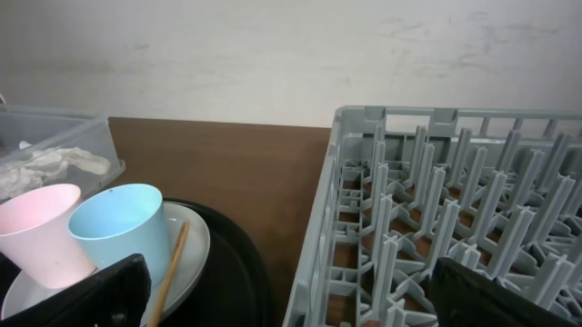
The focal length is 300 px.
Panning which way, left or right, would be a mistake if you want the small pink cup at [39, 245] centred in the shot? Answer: right
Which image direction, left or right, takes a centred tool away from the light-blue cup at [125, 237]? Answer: right
